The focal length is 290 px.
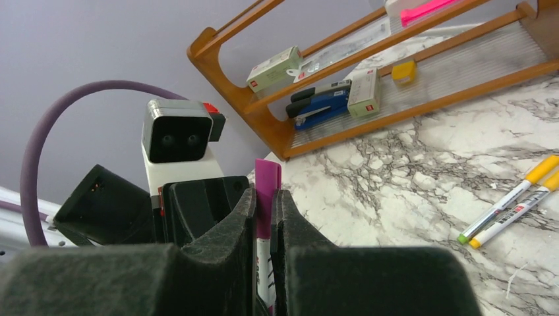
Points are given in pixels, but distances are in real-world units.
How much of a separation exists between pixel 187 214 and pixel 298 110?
513mm

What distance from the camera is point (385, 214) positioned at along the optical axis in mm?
412

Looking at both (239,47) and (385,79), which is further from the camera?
(239,47)

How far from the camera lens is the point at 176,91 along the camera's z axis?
624 millimetres

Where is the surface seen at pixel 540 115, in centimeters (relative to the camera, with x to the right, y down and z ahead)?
(34.1, -5.9, 37.1)

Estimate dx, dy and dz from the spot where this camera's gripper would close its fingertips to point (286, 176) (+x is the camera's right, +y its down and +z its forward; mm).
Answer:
(17, 17, 470)

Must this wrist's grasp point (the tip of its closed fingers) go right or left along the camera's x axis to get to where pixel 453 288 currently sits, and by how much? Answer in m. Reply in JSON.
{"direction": "right", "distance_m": 0.026}

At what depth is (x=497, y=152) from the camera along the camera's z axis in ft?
1.22

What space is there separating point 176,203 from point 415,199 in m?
0.34

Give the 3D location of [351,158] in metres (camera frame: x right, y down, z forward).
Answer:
(0.130, -0.002, 0.531)

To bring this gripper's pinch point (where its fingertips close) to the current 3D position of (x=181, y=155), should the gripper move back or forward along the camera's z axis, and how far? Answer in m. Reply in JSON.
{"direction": "forward", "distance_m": 0.060}

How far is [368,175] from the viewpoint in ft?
1.57

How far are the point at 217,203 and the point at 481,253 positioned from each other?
295 millimetres

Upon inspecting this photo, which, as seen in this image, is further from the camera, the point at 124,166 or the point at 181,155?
the point at 124,166

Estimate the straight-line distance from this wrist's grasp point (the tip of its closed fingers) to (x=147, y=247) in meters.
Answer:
0.12

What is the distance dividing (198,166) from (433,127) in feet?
1.32

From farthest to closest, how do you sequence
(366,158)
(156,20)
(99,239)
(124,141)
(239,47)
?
(239,47) → (124,141) → (156,20) → (366,158) → (99,239)

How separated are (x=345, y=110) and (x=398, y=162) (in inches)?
7.83

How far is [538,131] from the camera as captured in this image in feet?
1.18

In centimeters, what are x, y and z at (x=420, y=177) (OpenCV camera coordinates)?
(20.4, 2.6, 41.7)

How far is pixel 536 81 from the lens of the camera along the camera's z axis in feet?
1.34

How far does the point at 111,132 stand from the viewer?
1.946 ft

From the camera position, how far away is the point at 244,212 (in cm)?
10.5

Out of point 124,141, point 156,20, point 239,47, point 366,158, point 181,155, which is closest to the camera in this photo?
point 181,155

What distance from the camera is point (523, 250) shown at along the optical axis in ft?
0.95

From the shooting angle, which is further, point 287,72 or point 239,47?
point 239,47

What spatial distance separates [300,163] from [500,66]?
1.269 ft
